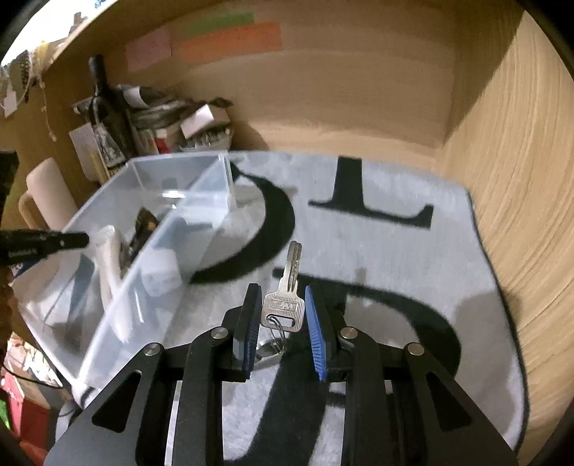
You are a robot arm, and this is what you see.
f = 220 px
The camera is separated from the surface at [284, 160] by 36.0cm.
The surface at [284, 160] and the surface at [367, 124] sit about 17.4cm from each other.
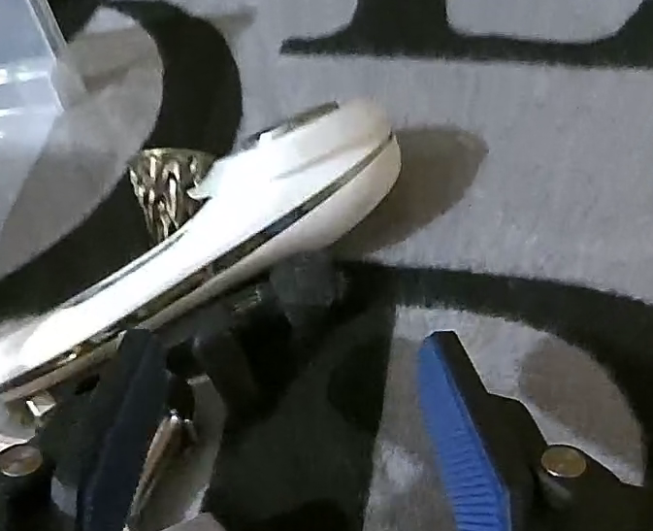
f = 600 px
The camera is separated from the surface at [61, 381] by 15.8cm.
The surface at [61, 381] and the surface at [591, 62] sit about 22.6cm from each other.
